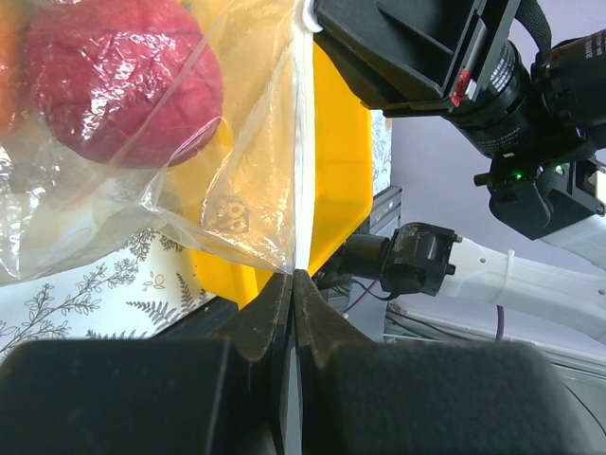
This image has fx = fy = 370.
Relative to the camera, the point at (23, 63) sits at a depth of 0.147 m.
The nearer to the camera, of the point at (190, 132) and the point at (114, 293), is the point at (190, 132).
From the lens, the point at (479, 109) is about 0.238 m away.
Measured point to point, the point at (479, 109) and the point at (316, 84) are 0.205 m apart.
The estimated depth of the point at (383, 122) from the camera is 0.636 m.
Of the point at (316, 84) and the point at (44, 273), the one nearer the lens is the point at (44, 273).
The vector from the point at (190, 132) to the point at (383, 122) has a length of 0.529 m.
